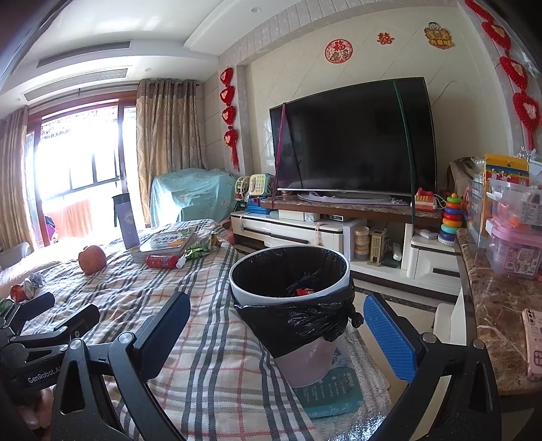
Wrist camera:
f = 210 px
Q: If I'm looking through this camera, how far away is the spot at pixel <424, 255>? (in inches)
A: 33.0
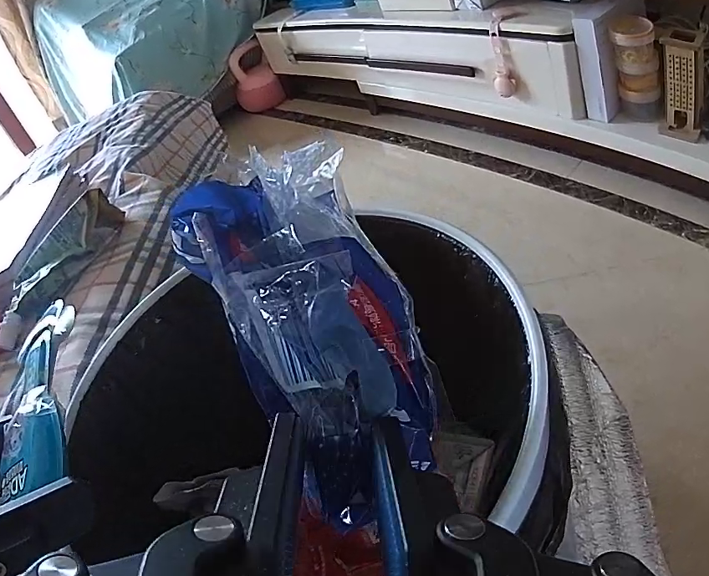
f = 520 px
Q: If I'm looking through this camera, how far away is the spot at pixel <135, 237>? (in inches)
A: 14.2
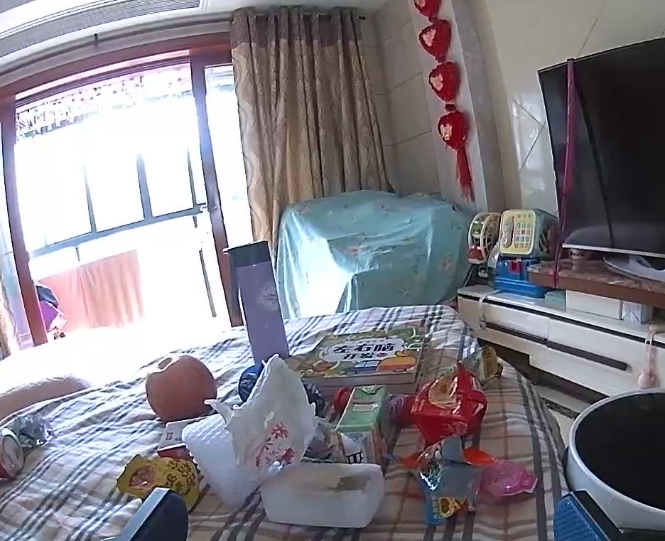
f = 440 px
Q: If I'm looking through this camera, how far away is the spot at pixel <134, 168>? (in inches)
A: 151.1
